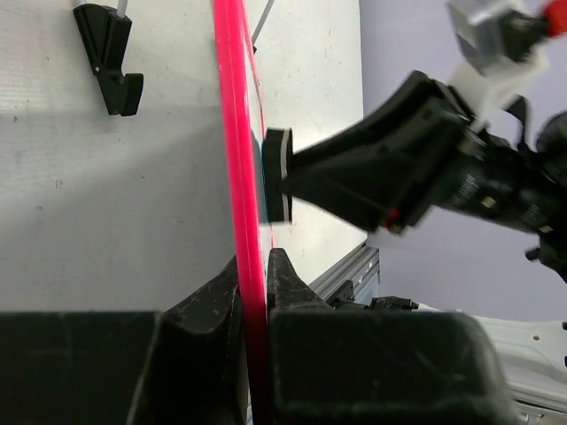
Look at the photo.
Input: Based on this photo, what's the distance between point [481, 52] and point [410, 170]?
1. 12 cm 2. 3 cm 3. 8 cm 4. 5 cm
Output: 3. 8 cm
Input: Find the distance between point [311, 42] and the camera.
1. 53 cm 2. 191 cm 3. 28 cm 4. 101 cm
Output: 1. 53 cm
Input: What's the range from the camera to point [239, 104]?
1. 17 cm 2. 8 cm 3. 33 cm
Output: 2. 8 cm
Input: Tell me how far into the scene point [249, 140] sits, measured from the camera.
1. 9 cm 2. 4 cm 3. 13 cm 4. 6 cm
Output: 1. 9 cm
